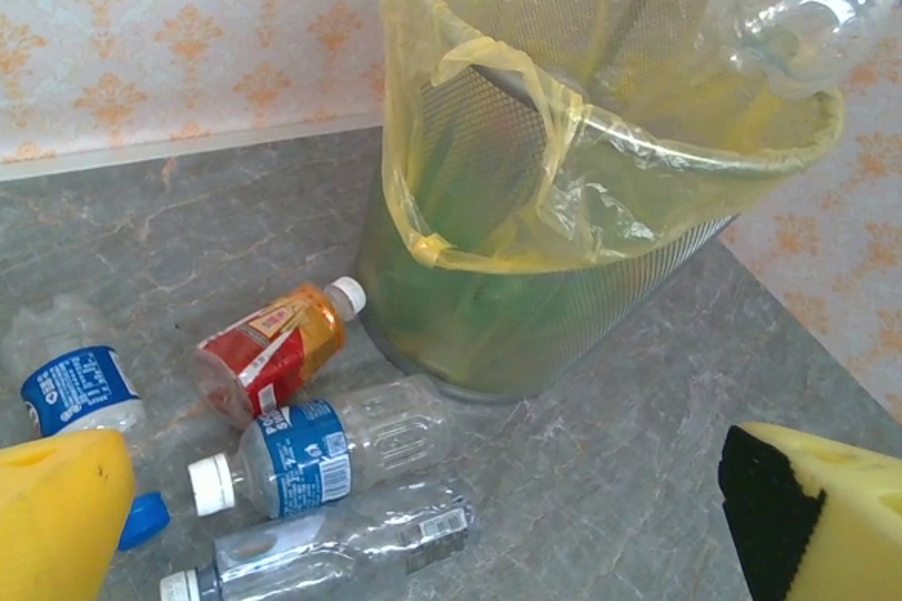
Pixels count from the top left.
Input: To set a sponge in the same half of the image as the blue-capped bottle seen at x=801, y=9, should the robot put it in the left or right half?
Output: right
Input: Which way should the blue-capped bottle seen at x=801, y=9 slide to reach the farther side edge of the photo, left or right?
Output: left
